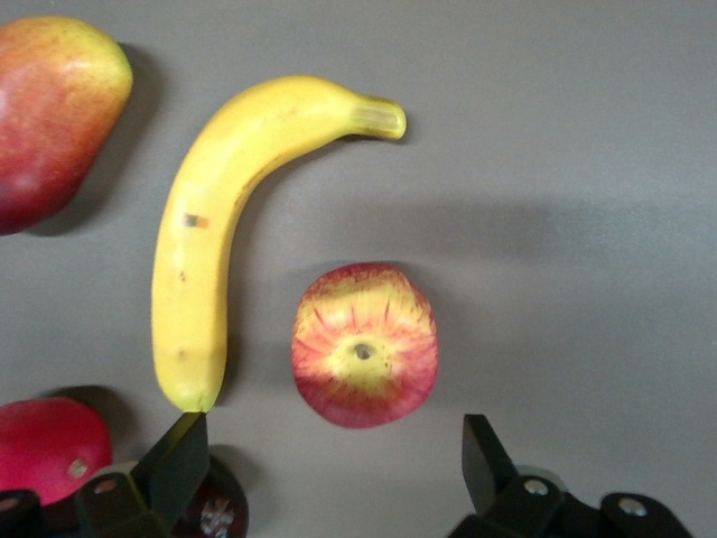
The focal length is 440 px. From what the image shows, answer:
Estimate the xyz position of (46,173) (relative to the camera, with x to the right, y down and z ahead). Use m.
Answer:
(-0.144, -0.046, 0.196)

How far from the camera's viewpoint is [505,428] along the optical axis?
0.249m

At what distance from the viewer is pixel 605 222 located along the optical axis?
23.2cm

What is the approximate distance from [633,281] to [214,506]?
0.251 m

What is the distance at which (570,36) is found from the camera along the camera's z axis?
0.723 ft

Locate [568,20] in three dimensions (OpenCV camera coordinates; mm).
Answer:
(105, -129, 220)

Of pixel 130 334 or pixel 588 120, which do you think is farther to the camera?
pixel 130 334

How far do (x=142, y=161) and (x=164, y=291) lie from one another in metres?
0.080

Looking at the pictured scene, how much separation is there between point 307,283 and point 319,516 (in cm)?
14.2

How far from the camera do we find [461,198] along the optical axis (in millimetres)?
233

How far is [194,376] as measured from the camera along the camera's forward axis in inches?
8.47

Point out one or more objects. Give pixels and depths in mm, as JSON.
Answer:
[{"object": "smooth pinkish-red round fruit", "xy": [46, 450], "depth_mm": 204}]

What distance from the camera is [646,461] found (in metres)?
0.249

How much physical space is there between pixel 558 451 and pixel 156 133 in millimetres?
287

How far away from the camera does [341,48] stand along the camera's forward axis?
0.225 meters

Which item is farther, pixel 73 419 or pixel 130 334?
pixel 130 334

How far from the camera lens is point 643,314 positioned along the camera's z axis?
0.781ft
